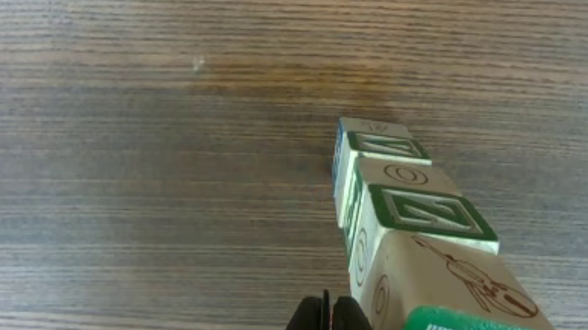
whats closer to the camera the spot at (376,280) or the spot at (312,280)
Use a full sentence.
The spot at (376,280) and the spot at (312,280) differ in depth, and the closer of them is the spot at (376,280).

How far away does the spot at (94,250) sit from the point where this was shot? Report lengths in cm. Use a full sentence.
In this image, the depth of the spot at (94,250) is roughly 25.7 centimetres.

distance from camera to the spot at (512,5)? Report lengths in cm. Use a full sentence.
Relative to the camera, the spot at (512,5) sits at a depth of 21.0 centimetres.

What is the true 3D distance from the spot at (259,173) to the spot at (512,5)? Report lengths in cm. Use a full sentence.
Measured in 3D, the distance from the spot at (259,173) to the spot at (512,5) is 14.0 centimetres.

